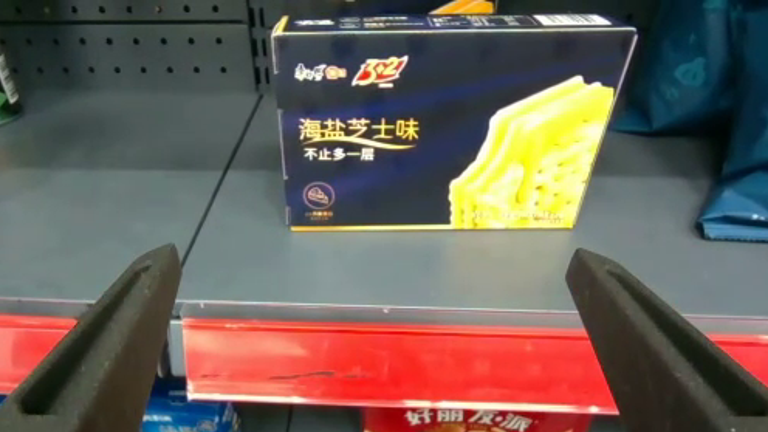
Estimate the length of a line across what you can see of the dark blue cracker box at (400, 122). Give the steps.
Physical size ≈ 17.0 cm
Edges: (281, 123), (606, 121)
Size in pixels = √((606 - 281)² + (123 - 121)²) = 325 px
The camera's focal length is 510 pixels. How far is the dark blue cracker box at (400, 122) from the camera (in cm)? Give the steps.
Depth = focal length × physical size / size in pixels = 510 × 17.0 / 325 = 26.7 cm
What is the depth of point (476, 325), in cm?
24.4
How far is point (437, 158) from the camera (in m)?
0.275
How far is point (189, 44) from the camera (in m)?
0.461
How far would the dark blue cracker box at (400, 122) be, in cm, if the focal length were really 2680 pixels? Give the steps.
Depth = focal length × physical size / size in pixels = 2680 × 17.0 / 325 = 140.2 cm
